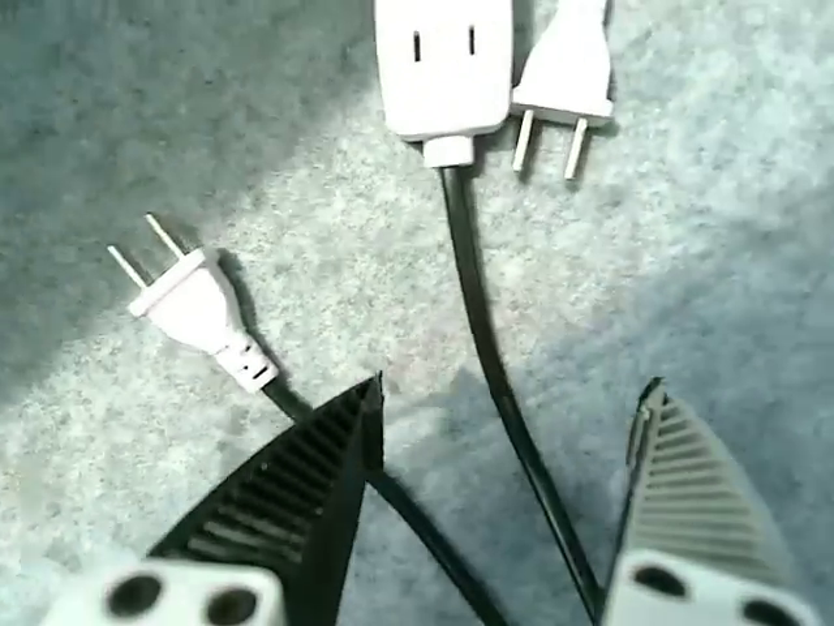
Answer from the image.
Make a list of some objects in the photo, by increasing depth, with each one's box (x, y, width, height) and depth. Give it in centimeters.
- white power plug: [375, 0, 137, 167], 12.6 cm
- white power plug: [512, 0, 100, 180], 13.3 cm
- black power cord: [439, 167, 162, 456], 14.5 cm
- white power plug: [108, 214, 171, 177], 15.1 cm
- black power cord: [263, 378, 245, 248], 16.2 cm

